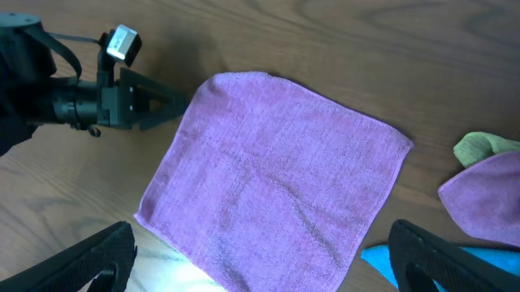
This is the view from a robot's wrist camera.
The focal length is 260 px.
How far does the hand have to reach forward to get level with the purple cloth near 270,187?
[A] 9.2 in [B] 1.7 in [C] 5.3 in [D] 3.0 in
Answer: A
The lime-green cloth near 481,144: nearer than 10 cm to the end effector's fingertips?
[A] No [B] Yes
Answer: A
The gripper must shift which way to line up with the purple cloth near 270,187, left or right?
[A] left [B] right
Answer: B
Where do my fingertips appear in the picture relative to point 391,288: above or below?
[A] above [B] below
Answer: A
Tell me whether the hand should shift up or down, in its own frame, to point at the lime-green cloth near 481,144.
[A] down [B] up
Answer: A
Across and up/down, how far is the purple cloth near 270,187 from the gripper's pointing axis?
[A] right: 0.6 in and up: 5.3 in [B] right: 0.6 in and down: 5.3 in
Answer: B
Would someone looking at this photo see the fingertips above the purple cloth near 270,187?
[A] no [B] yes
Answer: A
